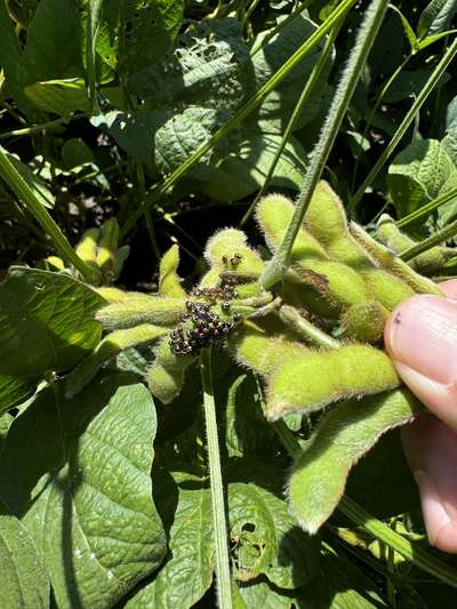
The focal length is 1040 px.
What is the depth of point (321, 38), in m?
0.21
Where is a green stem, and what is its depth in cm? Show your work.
Position in the image: (293, 120)
Edges: (242, 225), (338, 24)
Size in pixels = √((338 − 242)² + (225 − 24)²) = 223 px
Real size ≈ 4.6 cm
Depth = focal length × real size / size in pixels = 1040 × 4.6 / 223 = 21.5 cm
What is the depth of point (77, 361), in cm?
22.3
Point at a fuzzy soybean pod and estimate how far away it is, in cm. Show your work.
Position in the image: (328, 378)
Edges: (267, 395), (391, 362)
Size in pixels = √((391 − 267)² + (395 − 362)²) = 128 px
Real size ≈ 2.2 cm
Depth = focal length × real size / size in pixels = 1040 × 2.2 / 128 = 17.9 cm
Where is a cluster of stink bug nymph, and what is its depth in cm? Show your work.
Position in the image: (206, 318)
Edges: (179, 354), (240, 256)
Size in pixels = √((240 − 179)² + (354 − 256)²) = 115 px
Real size ≈ 2.2 cm
Depth = focal length × real size / size in pixels = 1040 × 2.2 / 115 = 19.9 cm
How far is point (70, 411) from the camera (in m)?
0.22
